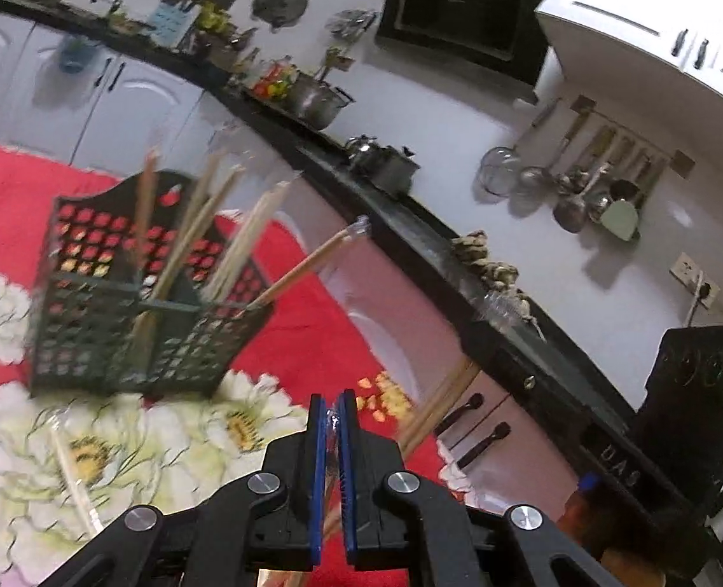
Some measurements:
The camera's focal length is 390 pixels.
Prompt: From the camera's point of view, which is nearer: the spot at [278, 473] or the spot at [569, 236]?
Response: The spot at [278, 473]

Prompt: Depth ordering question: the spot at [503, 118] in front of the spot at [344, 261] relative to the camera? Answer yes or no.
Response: No

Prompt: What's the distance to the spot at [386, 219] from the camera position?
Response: 0.689 meters

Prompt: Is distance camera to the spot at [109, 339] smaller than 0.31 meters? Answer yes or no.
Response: Yes

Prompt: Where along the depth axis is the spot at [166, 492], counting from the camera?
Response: 0.217 meters

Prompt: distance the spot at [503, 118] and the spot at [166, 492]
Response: 1.361 meters

